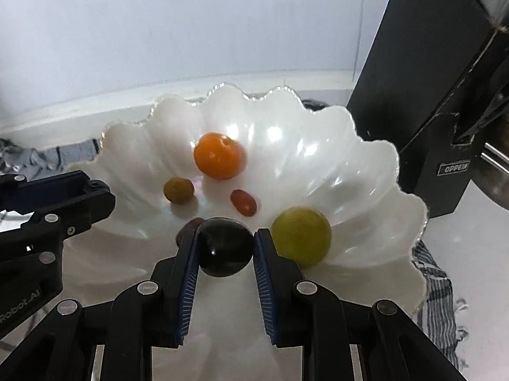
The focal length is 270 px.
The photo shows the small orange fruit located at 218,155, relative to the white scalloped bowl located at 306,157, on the left.
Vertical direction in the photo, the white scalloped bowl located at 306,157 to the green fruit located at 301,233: down.
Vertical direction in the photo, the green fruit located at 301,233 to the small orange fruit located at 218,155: up.
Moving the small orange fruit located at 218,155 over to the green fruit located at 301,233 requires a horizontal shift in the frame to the right.
